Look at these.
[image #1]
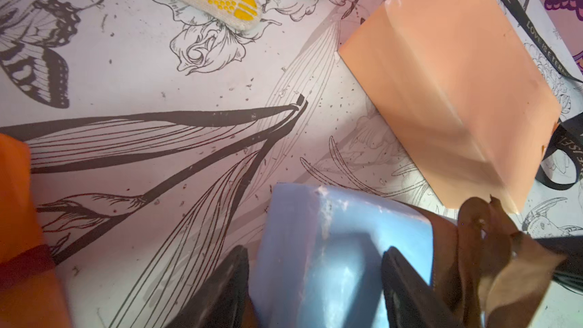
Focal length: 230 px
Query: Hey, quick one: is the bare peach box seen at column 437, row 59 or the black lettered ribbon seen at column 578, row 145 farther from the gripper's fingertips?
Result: black lettered ribbon
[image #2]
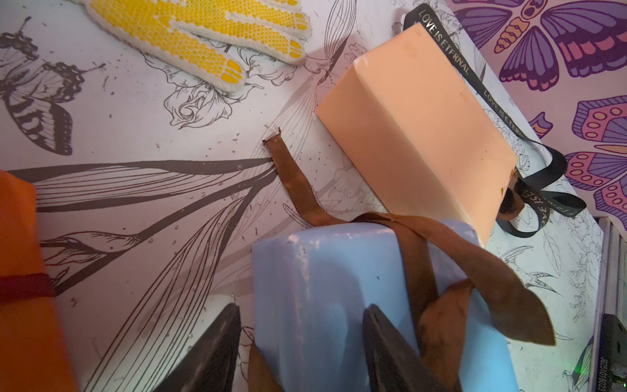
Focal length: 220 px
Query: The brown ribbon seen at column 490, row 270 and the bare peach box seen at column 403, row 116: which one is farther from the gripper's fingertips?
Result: bare peach box
